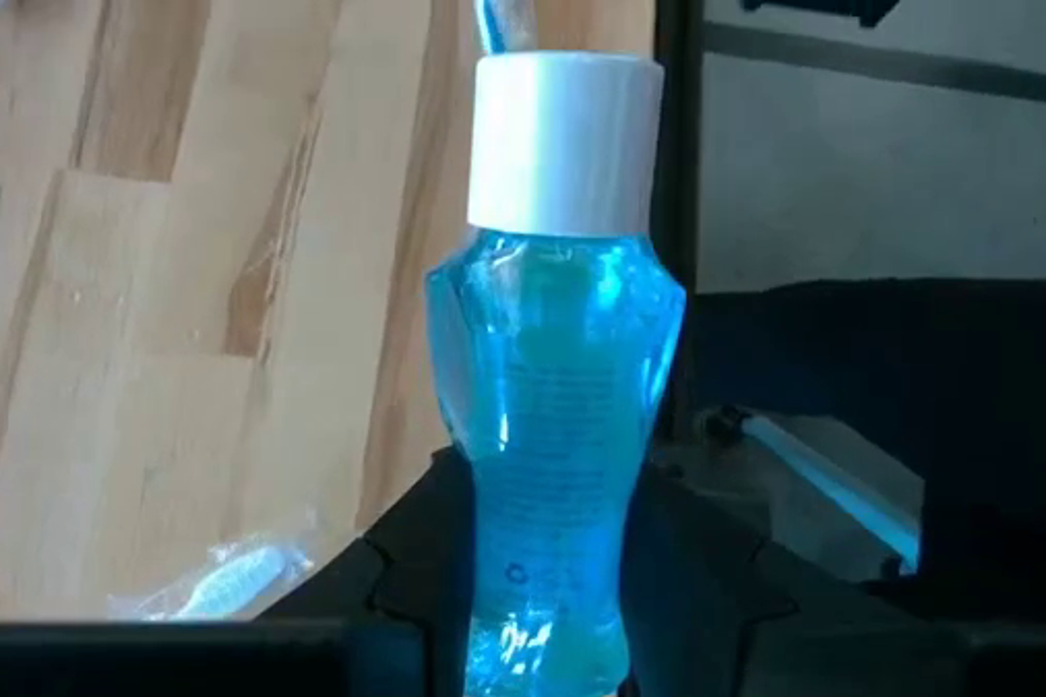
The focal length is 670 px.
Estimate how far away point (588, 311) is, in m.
0.083
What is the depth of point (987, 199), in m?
1.285
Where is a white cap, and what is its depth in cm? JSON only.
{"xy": [565, 135], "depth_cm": 7.7}
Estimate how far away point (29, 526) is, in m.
0.223
